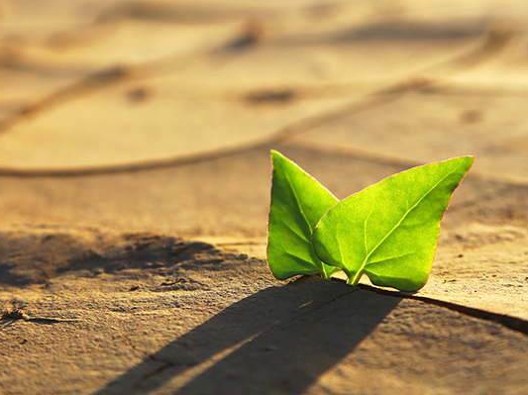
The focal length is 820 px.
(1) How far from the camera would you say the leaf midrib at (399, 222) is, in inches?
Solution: Close to 8.5 inches.
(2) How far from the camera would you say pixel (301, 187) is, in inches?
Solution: Close to 8.7 inches.
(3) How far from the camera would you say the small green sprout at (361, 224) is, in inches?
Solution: Close to 8.6 inches.
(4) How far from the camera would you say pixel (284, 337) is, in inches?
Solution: Close to 8.1 inches.
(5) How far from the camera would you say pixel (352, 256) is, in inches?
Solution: Close to 8.7 inches.
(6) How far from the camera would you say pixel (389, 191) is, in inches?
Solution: Close to 8.4 inches.
